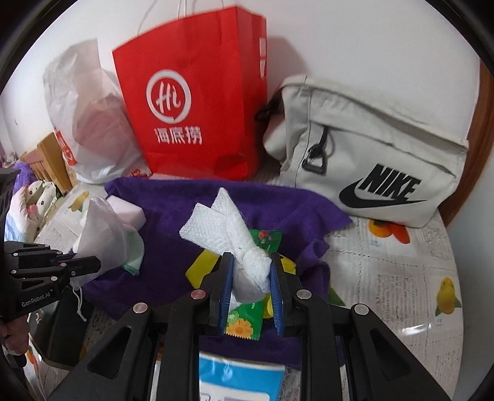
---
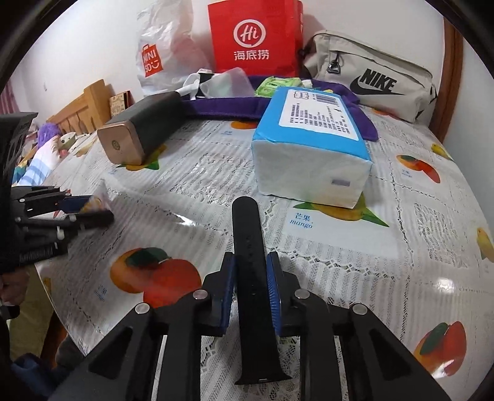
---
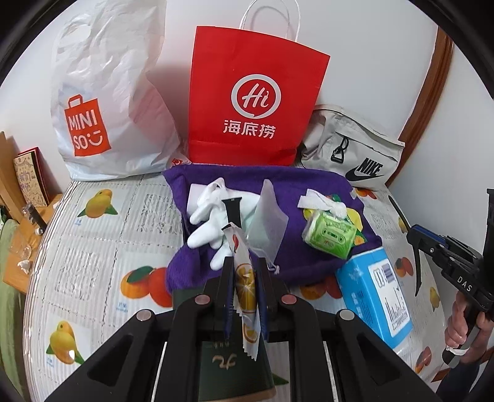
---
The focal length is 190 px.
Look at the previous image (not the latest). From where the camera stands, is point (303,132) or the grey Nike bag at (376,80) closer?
point (303,132)
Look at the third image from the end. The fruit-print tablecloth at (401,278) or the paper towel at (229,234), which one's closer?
the paper towel
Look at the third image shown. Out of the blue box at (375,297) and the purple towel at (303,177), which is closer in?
the blue box
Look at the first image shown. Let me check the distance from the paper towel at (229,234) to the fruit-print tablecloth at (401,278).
9.5 inches
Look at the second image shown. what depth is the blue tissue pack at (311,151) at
4.7 inches
